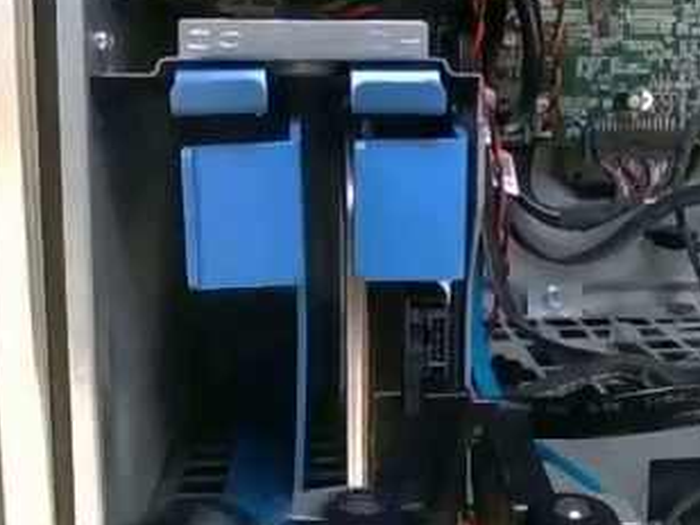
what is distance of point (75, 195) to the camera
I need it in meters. 0.150
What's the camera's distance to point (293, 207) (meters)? 0.163
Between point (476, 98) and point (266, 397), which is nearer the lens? point (476, 98)
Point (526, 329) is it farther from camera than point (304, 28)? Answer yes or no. yes
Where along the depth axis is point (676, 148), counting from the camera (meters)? 0.298
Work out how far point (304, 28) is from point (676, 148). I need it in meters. 0.185
